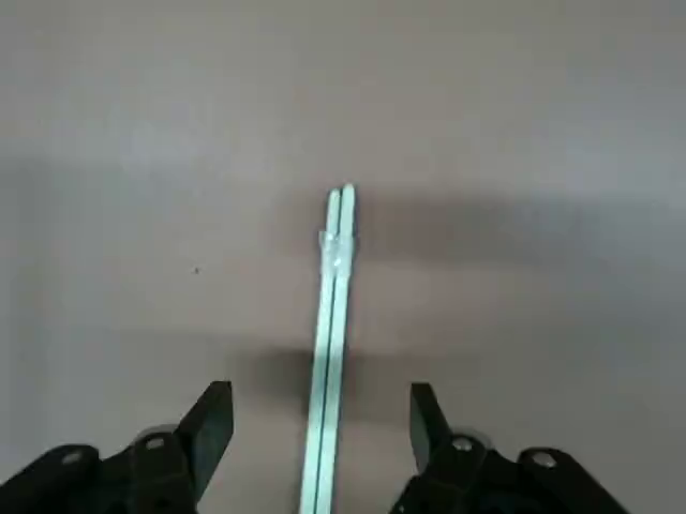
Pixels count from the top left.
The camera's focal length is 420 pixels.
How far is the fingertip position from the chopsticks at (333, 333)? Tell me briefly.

roughly 0.041 m

